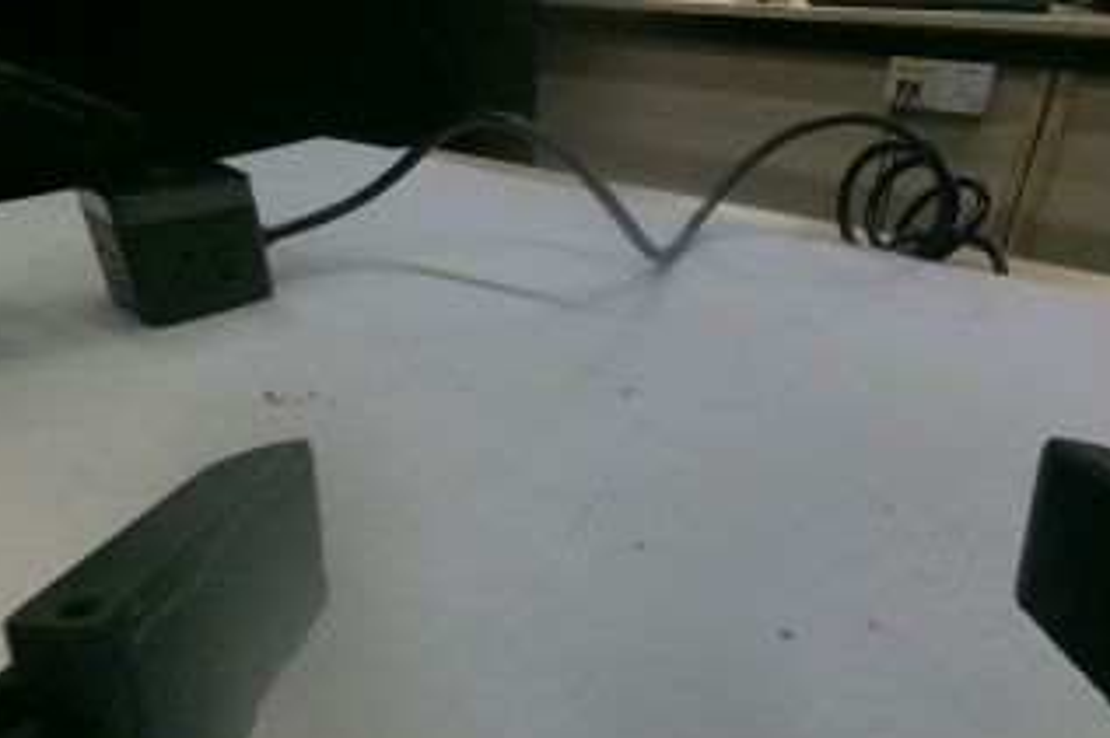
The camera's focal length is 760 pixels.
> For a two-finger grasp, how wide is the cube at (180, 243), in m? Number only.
0.067
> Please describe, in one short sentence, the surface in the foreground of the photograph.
It is a pale, flat tabletop with several small dark marks on it.
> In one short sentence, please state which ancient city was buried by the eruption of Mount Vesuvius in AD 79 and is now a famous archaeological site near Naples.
The city was Pompeii.
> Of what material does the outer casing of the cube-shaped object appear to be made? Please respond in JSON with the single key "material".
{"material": "plastic"}
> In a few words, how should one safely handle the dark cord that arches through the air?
Gently, without yanking or kinking it.
